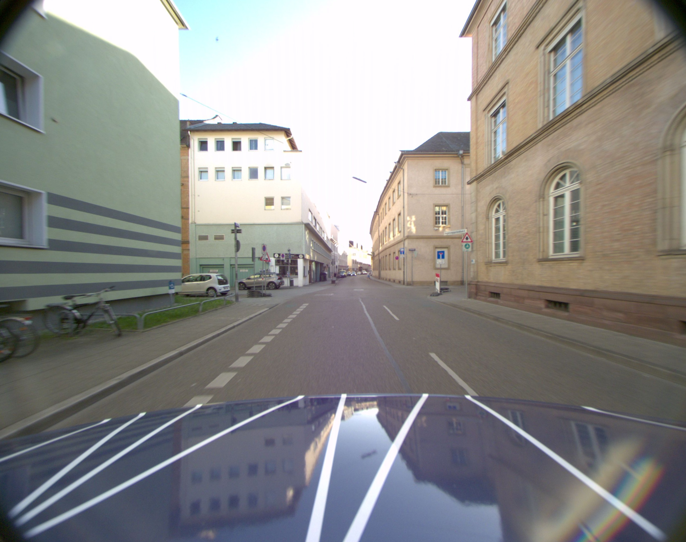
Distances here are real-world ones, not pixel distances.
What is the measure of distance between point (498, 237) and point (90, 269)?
14637 millimetres

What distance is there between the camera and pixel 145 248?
8.67m

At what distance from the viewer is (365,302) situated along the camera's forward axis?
11.6 metres

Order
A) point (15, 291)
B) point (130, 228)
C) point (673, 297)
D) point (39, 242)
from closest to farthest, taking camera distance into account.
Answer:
point (673, 297), point (15, 291), point (39, 242), point (130, 228)

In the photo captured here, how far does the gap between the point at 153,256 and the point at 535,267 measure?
13.6 metres

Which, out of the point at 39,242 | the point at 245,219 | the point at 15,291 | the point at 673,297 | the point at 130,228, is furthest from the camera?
the point at 245,219

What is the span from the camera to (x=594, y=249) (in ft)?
20.0

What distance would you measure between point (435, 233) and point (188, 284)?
21306 millimetres

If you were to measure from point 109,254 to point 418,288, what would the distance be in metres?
18.4

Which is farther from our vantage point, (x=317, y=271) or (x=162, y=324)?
(x=317, y=271)

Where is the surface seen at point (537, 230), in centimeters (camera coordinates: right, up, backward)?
(639, 143, -798)

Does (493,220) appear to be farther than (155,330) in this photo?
Yes

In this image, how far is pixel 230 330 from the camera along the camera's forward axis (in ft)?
22.7

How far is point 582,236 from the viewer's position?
6.39 metres

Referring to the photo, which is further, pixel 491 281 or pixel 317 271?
pixel 317 271

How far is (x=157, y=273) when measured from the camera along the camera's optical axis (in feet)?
30.2

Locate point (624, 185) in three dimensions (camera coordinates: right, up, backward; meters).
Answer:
(6.33, 1.98, -5.44)

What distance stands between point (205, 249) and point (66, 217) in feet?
62.5

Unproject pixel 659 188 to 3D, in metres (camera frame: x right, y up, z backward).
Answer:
(6.30, 1.71, -4.81)

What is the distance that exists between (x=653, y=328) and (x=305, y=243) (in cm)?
2207

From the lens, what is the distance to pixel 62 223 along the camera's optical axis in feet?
20.1

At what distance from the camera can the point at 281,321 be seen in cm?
831

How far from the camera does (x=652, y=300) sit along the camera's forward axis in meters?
4.94
